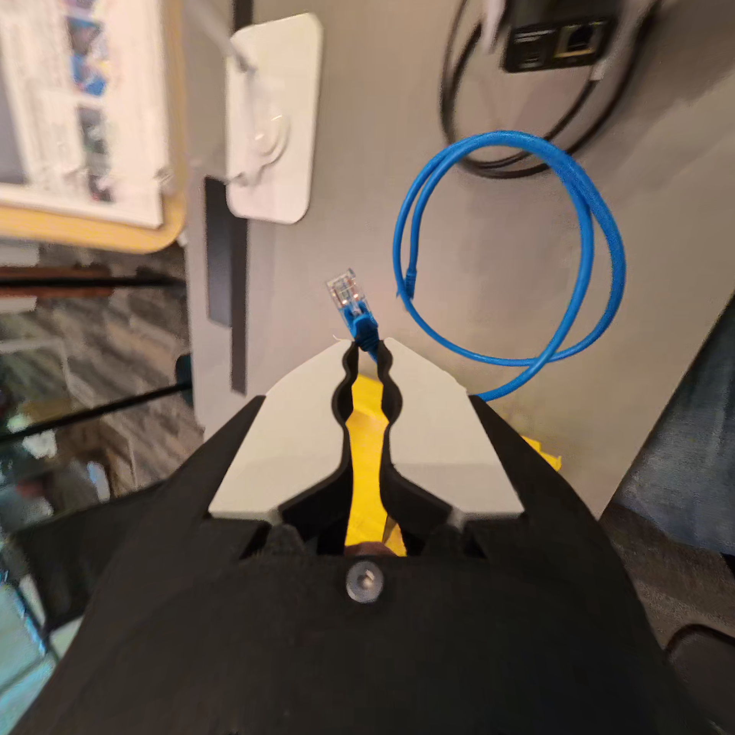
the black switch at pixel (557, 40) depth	16.0 cm
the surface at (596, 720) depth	3.7 cm
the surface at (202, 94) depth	48.6 cm
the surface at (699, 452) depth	28.1 cm
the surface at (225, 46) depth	37.8 cm
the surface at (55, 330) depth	324.4 cm
